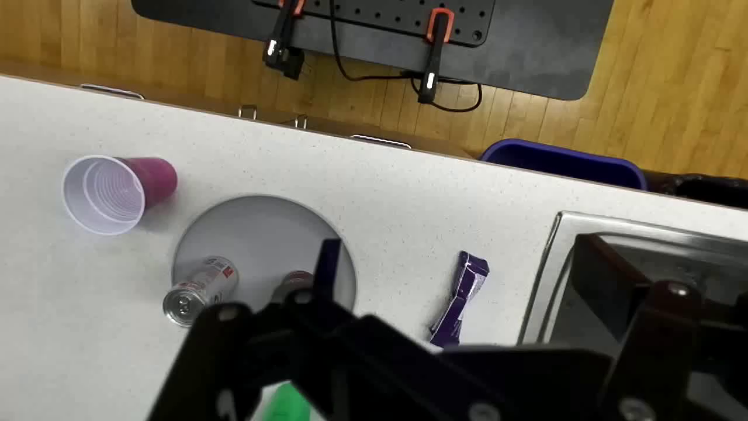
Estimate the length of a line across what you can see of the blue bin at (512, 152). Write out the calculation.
Real span ≈ 34.9 cm
Edges: (489, 147), (644, 176)
Span in the image = sqrt((644 - 489)^2 + (176 - 147)^2) = 158 px
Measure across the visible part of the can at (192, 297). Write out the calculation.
Real span ≈ 10.7 cm
Edges: (167, 317), (233, 265)
Span in the image = sqrt((233 - 167)^2 + (317 - 265)^2) = 84 px
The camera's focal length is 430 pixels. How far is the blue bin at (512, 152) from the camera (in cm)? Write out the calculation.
Depth = focal length * real span / span in the image = 430 * 34.9 / 158 = 95.0 cm
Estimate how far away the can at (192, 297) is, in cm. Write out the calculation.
Depth = focal length * real span / span in the image = 430 * 10.7 / 84 = 54.8 cm
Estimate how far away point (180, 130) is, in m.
0.573
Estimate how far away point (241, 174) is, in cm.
58.6
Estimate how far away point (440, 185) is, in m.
0.587
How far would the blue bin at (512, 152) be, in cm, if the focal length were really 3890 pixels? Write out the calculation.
Depth = focal length * real span / span in the image = 3890 * 34.9 / 158 = 859.2 cm
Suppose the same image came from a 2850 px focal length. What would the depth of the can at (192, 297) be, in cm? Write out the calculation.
Depth = focal length * real span / span in the image = 2850 * 10.7 / 84 = 363.0 cm
